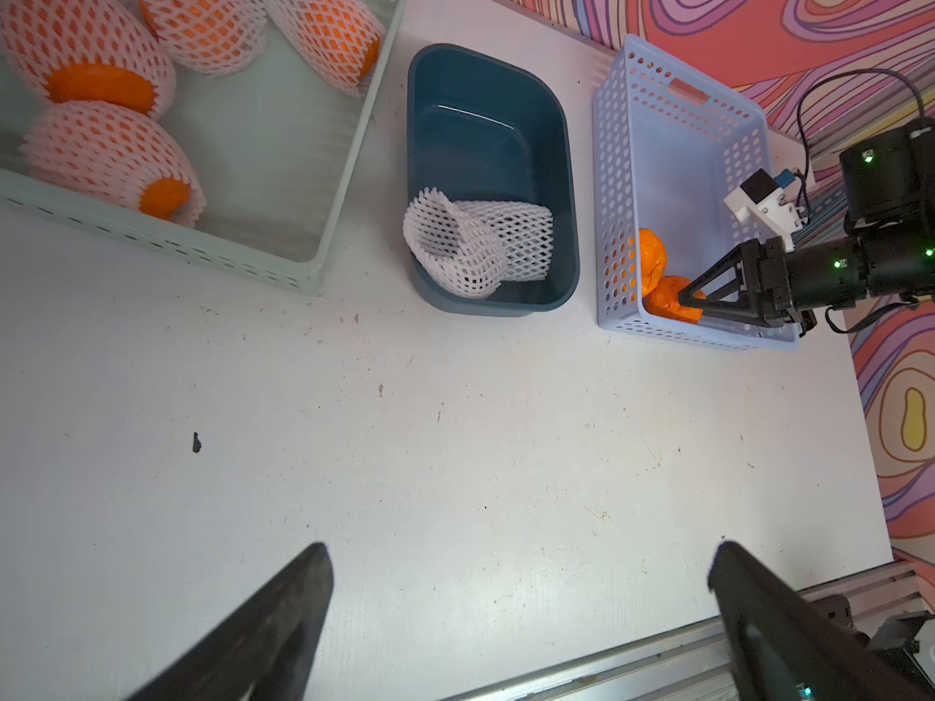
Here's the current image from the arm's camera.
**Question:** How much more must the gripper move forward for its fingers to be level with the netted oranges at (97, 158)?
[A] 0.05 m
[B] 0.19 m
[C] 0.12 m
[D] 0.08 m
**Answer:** [B] 0.19 m

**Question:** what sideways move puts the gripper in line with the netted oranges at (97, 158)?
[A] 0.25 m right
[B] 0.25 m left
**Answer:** [B] 0.25 m left

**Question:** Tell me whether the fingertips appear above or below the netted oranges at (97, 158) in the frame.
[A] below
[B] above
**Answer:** [A] below

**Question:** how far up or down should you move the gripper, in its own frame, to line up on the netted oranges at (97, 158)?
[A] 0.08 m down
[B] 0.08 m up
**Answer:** [B] 0.08 m up

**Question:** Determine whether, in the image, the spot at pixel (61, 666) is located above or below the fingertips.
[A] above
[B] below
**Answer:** [B] below

